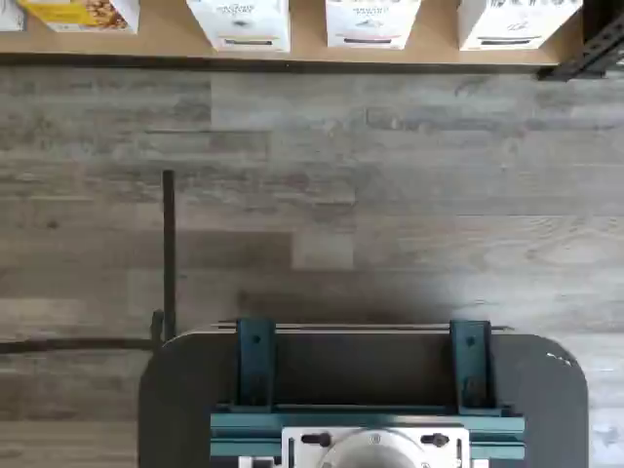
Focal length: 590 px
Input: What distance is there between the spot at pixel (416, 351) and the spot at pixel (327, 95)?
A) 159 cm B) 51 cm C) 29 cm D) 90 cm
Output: B)
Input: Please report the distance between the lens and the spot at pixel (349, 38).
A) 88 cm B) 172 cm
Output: A)
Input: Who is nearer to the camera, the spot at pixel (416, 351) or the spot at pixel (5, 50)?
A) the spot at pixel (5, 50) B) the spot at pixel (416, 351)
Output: B)
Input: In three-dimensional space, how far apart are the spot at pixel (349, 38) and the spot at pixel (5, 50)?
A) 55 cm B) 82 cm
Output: A)
